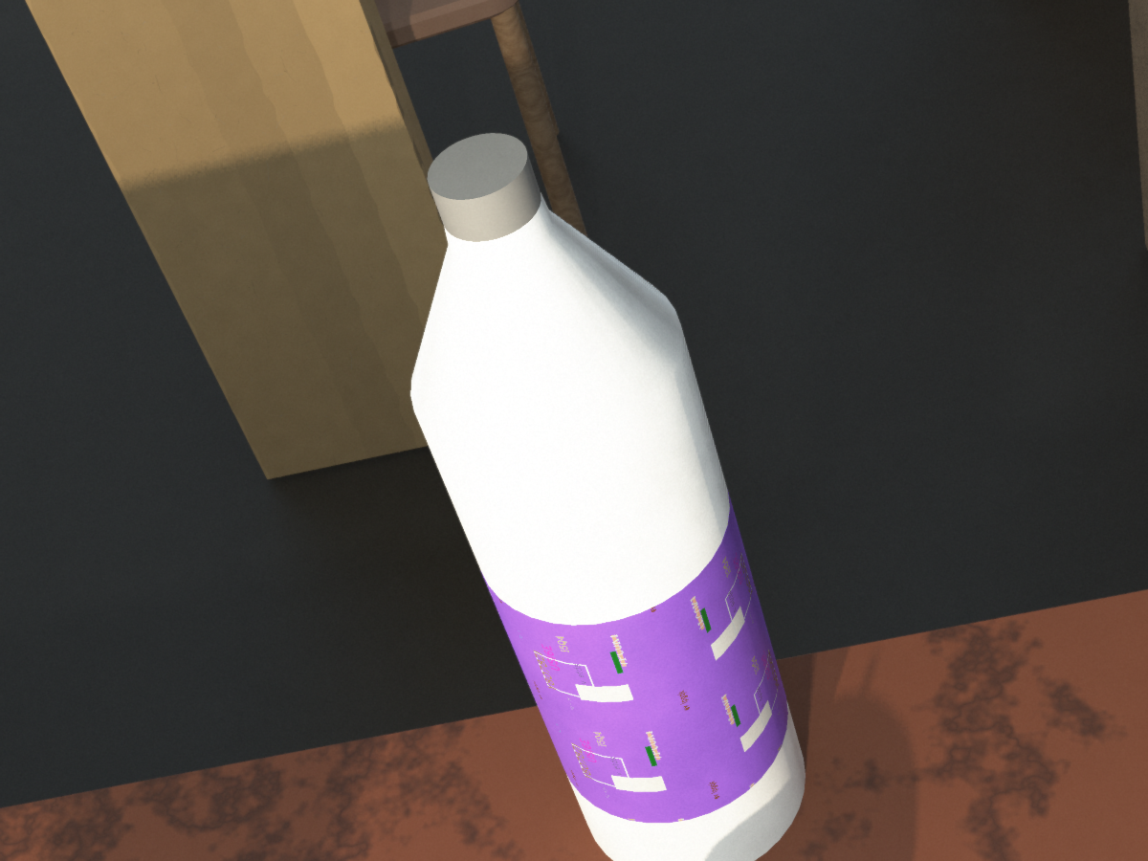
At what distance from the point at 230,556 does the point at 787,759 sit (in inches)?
60.79

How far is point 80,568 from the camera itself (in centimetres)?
229.4

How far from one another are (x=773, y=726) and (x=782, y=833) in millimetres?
54

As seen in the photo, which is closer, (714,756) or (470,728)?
(714,756)

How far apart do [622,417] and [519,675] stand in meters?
1.433

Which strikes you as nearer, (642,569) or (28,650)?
(642,569)

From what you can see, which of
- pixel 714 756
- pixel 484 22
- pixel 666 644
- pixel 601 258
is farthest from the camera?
pixel 484 22

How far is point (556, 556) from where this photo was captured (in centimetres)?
65.3

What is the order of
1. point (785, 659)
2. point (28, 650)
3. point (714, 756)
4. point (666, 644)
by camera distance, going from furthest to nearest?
point (28, 650) → point (785, 659) → point (714, 756) → point (666, 644)

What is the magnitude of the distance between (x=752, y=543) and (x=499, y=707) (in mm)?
302

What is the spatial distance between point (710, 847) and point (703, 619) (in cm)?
11.8

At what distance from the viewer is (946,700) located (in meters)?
0.810

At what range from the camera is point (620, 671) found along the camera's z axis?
0.692 meters

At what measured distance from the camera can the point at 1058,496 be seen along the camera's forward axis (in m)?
2.026

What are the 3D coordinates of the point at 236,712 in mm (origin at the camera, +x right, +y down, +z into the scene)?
(-339, 283, 2090)

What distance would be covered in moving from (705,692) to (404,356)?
151.3 centimetres

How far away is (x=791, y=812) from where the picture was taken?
2.579ft

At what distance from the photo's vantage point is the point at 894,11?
265.6cm

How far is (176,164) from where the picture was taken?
2012 millimetres

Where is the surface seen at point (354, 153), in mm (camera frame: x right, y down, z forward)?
(-213, -268, 2012)

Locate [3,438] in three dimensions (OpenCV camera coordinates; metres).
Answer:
(-0.683, 0.010, 2.487)

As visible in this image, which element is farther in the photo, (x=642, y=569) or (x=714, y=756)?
(x=714, y=756)

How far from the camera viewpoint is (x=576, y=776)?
760mm
